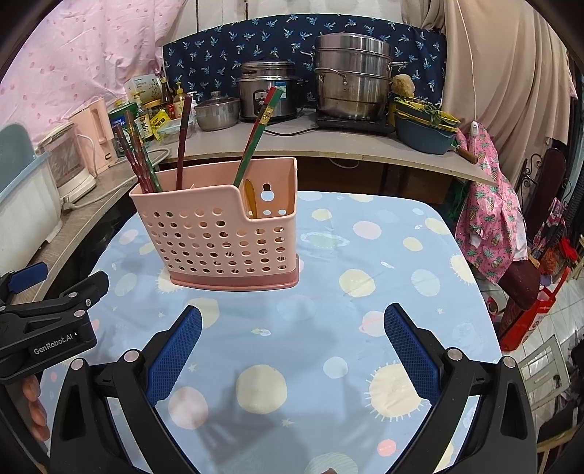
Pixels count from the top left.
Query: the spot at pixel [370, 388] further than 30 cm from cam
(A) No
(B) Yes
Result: (A) No
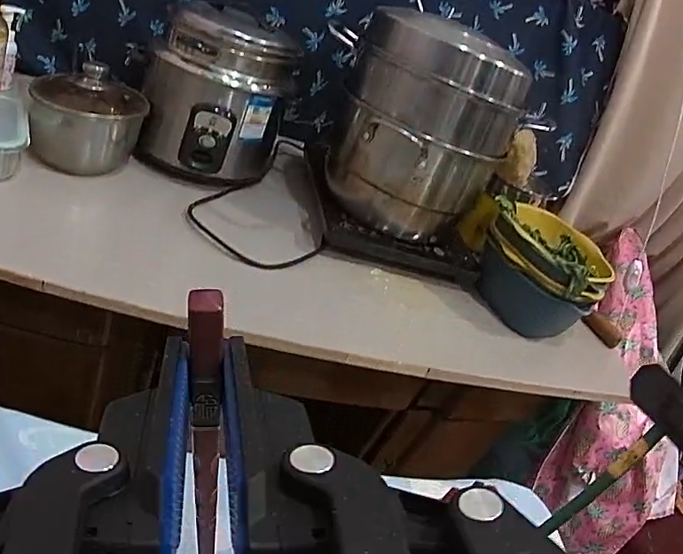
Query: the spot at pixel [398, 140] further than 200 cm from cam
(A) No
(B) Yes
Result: (A) No
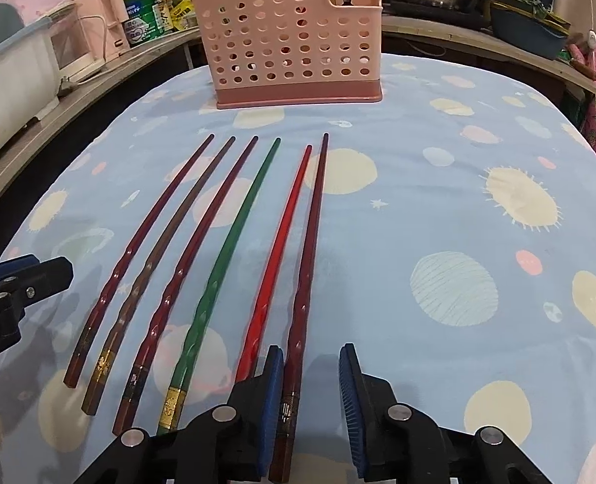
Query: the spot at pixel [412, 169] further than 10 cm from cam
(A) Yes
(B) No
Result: (A) Yes
